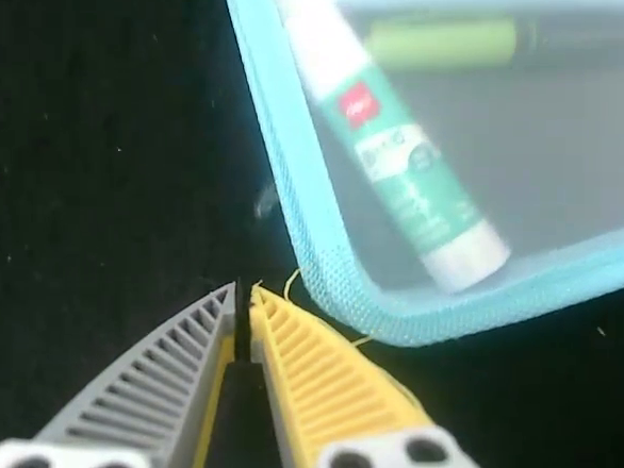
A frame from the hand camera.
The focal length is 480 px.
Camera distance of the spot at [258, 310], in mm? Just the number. 117
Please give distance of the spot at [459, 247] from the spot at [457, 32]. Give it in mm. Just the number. 68
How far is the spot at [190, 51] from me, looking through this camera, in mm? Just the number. 148
